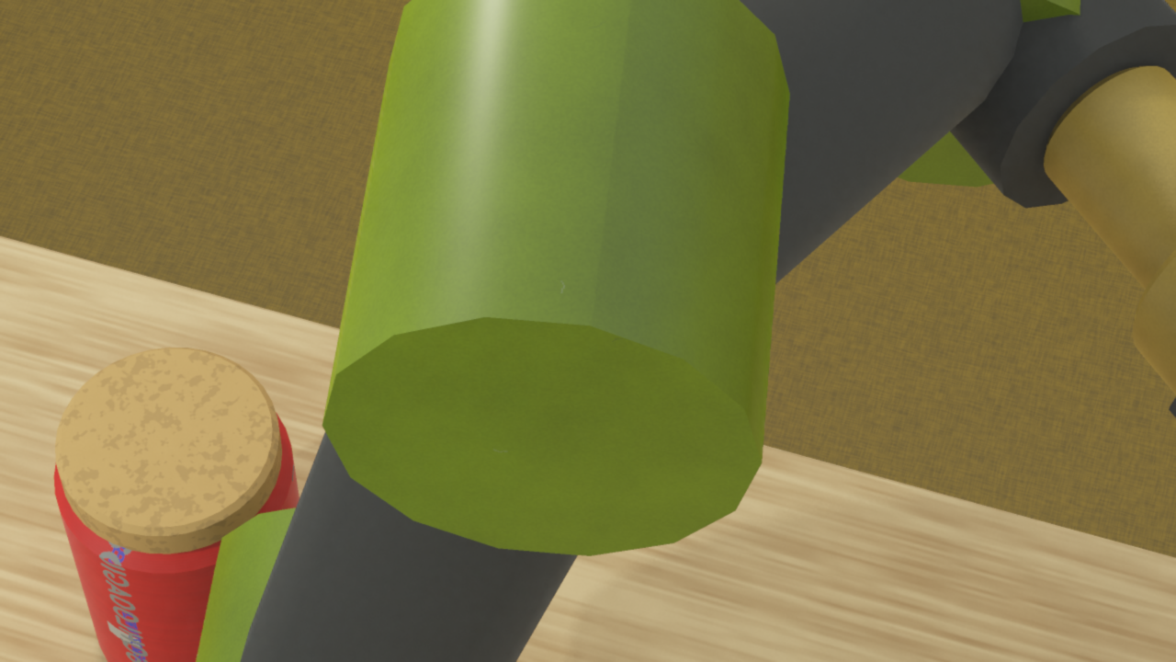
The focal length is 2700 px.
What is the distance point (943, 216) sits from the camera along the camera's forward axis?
2153mm

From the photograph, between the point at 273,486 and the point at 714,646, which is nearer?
the point at 273,486

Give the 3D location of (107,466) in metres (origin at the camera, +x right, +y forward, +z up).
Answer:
(-0.152, 0.854, -0.043)

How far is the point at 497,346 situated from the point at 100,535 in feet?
1.16

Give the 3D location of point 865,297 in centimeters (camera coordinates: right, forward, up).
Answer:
(21.6, 210.8, 2.6)

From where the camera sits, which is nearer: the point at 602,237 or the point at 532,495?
the point at 602,237

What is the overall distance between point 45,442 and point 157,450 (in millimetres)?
154

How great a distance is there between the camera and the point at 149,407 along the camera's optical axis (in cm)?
86.6

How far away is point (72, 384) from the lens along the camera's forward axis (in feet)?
3.32

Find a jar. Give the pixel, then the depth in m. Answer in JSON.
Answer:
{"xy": [163, 491], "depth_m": 0.849}

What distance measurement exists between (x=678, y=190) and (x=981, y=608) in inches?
17.61

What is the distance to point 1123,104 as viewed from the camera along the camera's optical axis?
2.445ft

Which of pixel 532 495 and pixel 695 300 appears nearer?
pixel 695 300

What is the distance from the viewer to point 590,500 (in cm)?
57.8

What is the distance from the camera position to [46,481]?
3.243ft

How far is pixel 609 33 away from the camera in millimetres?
566

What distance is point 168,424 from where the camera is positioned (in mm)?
863

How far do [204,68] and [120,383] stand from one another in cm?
139.1
